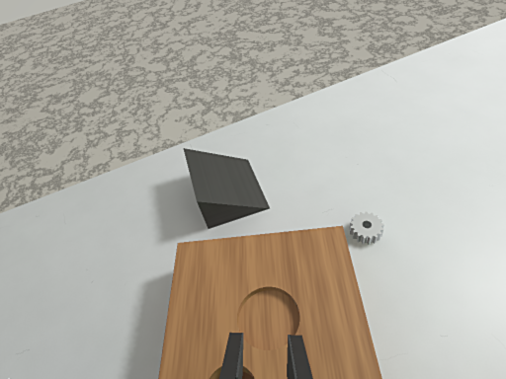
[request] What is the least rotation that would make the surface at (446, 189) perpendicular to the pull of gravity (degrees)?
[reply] 0
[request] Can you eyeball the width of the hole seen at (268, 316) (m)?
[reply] 0.036
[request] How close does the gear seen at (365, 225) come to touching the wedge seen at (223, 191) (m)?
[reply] 0.066
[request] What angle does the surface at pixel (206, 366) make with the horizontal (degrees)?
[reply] 0
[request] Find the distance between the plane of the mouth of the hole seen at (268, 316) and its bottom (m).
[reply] 0.005
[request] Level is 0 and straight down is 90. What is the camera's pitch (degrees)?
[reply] 48
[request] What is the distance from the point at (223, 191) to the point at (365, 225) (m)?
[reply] 0.114
